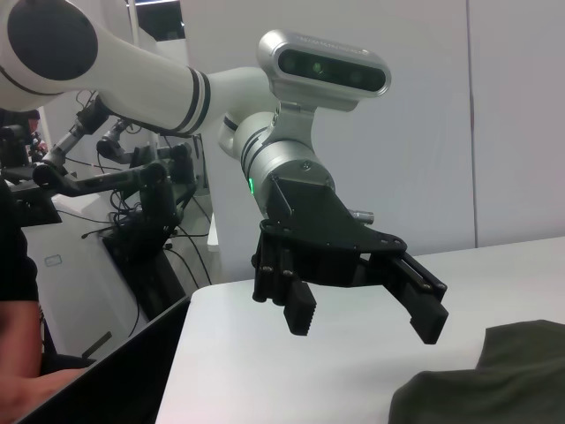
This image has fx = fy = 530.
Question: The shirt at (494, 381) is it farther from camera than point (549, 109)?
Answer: no

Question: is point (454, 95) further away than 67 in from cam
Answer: no

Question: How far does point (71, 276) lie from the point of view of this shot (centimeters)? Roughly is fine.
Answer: 164 cm

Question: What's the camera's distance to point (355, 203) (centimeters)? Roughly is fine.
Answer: 78 cm

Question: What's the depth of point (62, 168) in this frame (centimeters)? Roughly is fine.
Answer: 142 cm

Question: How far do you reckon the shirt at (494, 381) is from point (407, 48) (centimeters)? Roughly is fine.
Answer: 45 cm

